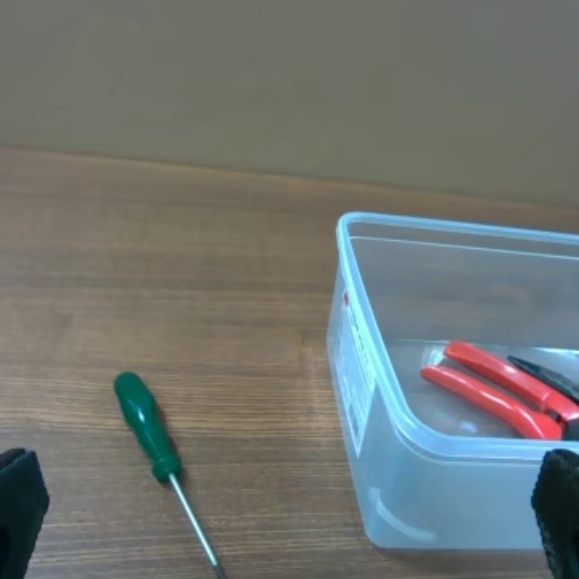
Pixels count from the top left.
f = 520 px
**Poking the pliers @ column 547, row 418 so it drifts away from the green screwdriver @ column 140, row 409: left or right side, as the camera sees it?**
Left

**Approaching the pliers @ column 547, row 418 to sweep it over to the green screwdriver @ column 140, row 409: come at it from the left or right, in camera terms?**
Right

